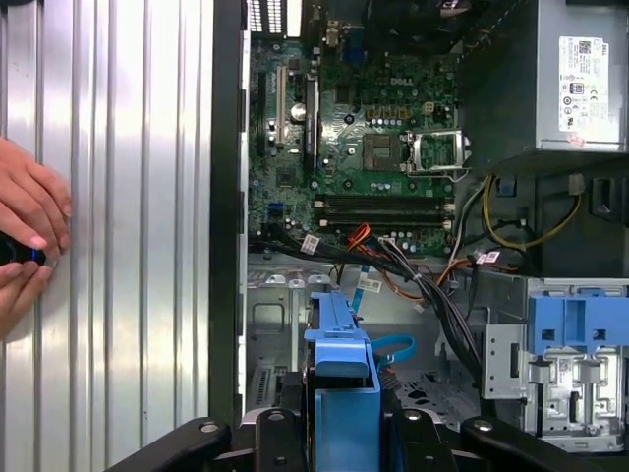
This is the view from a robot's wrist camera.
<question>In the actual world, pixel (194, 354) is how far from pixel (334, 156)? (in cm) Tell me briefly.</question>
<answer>~28.1 centimetres</answer>
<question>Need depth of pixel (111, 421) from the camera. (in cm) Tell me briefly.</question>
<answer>About 45.1 centimetres from the camera.</answer>
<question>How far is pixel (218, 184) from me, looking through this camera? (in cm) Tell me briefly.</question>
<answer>Approximately 28.3 centimetres.</answer>
